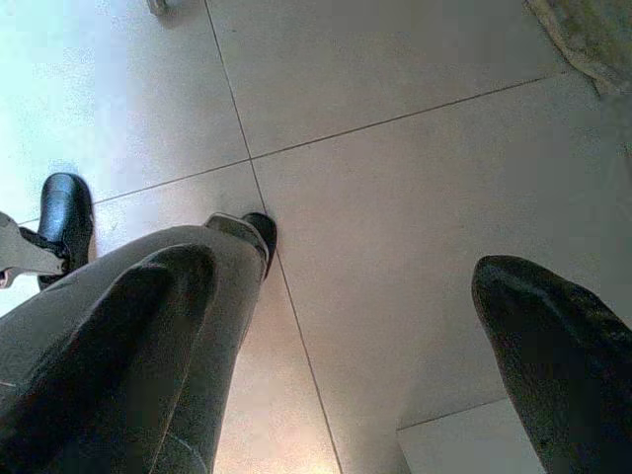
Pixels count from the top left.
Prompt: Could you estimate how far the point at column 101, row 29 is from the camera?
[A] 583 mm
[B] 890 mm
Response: [A]

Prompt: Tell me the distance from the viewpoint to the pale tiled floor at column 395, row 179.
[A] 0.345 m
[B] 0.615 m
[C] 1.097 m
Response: [B]

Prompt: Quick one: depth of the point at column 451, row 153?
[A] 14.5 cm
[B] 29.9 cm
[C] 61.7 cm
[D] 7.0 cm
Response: [C]

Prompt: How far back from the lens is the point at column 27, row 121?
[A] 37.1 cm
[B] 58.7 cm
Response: [B]

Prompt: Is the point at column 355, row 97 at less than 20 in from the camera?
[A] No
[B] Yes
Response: [A]

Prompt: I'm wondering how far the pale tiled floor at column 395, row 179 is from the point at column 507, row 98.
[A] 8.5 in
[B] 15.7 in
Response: [A]

